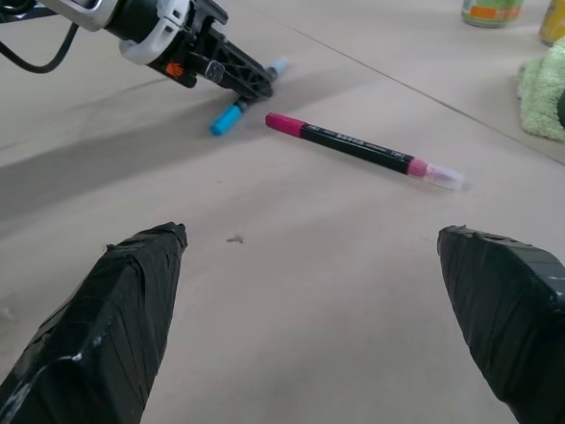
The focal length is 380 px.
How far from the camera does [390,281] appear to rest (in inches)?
6.67

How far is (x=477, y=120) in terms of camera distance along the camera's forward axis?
10.82 inches

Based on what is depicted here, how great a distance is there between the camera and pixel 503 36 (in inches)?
15.93

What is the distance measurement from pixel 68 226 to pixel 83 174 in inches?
1.99

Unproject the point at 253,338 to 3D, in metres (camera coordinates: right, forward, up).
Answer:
(-0.012, 0.151, -0.050)

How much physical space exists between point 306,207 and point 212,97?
161mm

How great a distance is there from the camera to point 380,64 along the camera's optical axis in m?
0.355

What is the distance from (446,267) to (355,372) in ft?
0.205

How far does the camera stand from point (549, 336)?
0.203 feet

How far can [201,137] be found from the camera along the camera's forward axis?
272 millimetres

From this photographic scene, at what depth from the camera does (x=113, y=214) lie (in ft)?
0.701

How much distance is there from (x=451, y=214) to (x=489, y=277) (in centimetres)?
13.3

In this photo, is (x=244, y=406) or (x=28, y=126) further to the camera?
(x=28, y=126)

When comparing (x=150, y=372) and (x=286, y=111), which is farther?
(x=286, y=111)

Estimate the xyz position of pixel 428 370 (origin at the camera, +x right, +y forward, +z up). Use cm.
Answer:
(5.2, 13.7, -5.7)

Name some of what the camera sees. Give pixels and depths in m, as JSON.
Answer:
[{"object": "pink-ended pen", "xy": [354, 147], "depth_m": 0.247}]

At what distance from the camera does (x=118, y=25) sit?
225mm

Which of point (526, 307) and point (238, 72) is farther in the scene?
point (238, 72)
